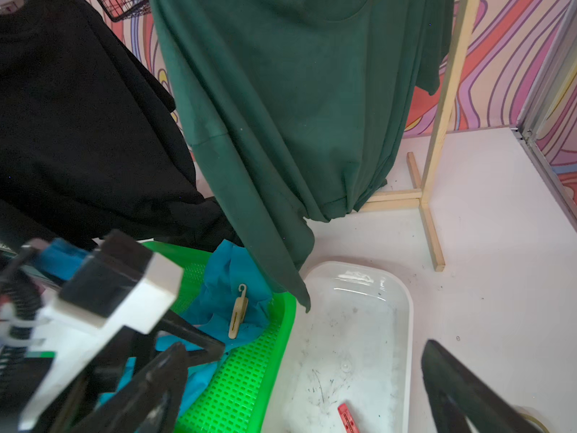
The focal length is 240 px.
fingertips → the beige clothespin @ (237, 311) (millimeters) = 317
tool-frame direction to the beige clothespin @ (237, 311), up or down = down
